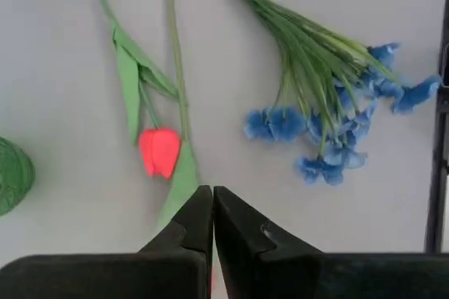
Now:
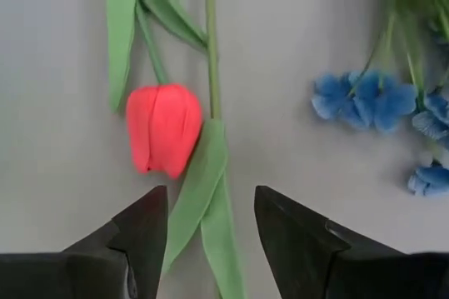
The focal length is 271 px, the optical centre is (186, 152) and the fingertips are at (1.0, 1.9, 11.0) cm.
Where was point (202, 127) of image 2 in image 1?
[180, 147]
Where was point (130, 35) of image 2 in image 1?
[137, 101]
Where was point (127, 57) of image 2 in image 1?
[137, 114]
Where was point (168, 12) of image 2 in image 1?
[156, 82]
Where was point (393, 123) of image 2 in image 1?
[293, 138]
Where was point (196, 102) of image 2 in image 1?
[175, 136]
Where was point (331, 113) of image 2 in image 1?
[255, 134]
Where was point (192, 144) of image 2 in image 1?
[175, 159]
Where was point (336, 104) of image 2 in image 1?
[258, 128]
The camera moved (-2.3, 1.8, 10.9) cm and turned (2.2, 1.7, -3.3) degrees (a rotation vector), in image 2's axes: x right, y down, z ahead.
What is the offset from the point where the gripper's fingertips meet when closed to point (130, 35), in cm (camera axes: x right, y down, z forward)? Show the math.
Same point in image 1: (137, 101)
Lens distortion: small
With the camera's turn undone = (137, 101) rotated by (-2.2, -1.7, 3.3) degrees = (132, 108)
Shift in y = 108 − 35 = 73 px
Pixels from centre = 108 − 152 = -44 px
Depth = (focal length × move down − pixels from centre × move ahead) / shift = (271 × 1.8 − (-44) × 10.9) / 73 = (487.8 − (-479.6)) / 73 = 967.4 / 73 = 13.3 cm
Right of the camera = (x − centre x) × depth / focal length = (130 − 186) × 13.3 / 271 = -2.7 cm
Down from the camera = (y − centre y) × depth / focal length = (35 − 152) × 13.3 / 271 = -5.7 cm
From the fingertips = (right, down, depth) − fingertips = (-2.7, -5.7, 13.3) − (1.0, 1.9, 11.0) = (-3.7, -7.6, 2.3) cm
Between the fingers? no
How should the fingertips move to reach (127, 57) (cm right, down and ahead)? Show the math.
Same point in image 1: (137, 114)
Lens distortion: small
With the camera's turn undone = (137, 114) rotated by (-2.2, -1.7, 3.3) degrees = (131, 121)
Shift in y = 121 − 57 = 64 px
Pixels from centre = 121 − 152 = -31 px
Depth = (focal length × move down − pixels from centre × move ahead) / shift = (271 × 1.8 − (-31) × 10.9) / 64 = (487.8 − (-337.9)) / 64 = 825.7 / 64 = 12.9 cm
Right of the camera = (x − centre x) × depth / focal length = (127 − 186) × 12.9 / 271 = -2.8 cm
Down from the camera = (y − centre y) × depth / focal length = (57 − 152) × 12.9 / 271 = -4.5 cm
From the fingertips = (right, down, depth) − fingertips = (-2.8, -4.5, 12.9) − (1.0, 1.9, 11.0) = (-3.8, -6.4, 1.9) cm
Between the fingers? no
